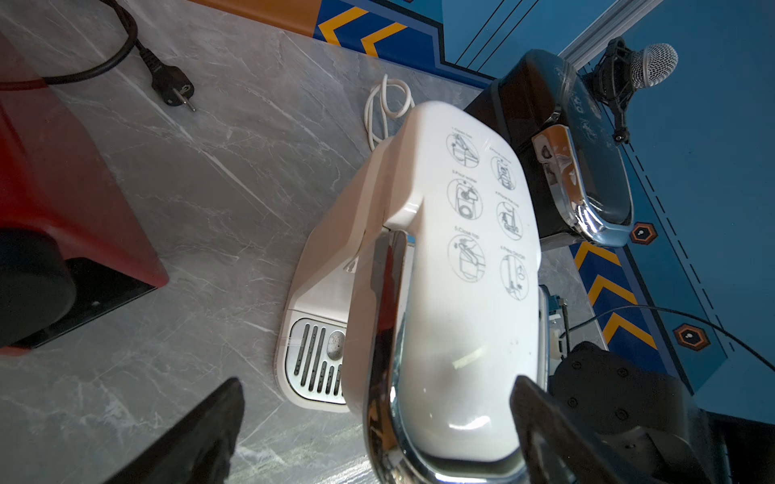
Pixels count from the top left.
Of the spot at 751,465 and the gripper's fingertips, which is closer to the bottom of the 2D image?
the spot at 751,465

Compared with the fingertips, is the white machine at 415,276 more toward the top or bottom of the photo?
top

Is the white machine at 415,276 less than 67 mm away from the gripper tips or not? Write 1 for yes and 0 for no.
1

